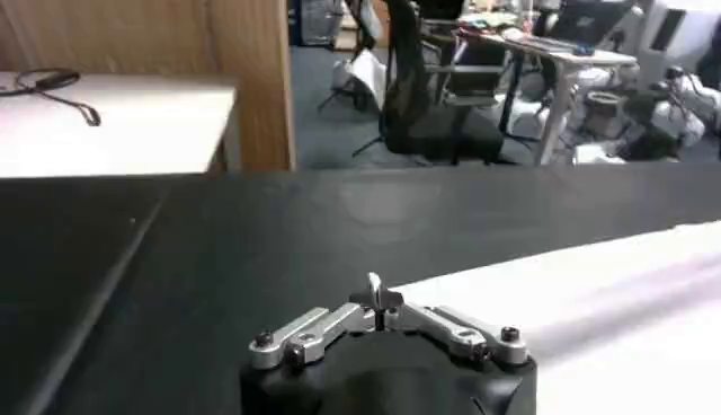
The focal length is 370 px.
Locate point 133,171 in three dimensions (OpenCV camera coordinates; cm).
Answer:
(-32.6, -5.2, 53.7)

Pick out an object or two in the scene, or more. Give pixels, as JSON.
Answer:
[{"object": "cloth", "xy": [608, 305]}]

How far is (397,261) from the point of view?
0.384m

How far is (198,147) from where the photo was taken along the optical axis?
62.5 cm

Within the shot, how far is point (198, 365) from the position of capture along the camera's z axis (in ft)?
0.898

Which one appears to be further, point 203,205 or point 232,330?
point 203,205

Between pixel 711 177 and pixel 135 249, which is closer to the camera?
pixel 135 249

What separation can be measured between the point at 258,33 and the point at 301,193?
0.602m

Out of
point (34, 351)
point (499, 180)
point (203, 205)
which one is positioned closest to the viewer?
point (34, 351)

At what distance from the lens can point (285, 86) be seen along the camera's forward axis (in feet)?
2.982

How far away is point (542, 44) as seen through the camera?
1.725 metres

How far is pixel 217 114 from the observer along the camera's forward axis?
765 millimetres

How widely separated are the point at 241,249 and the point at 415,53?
134.7 cm

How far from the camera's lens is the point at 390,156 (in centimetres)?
260.8

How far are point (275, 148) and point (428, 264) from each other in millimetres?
756

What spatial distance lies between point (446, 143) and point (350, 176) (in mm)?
1148

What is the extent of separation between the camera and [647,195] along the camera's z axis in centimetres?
51.5

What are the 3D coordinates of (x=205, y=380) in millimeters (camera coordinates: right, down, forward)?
(-109, 123, 265)
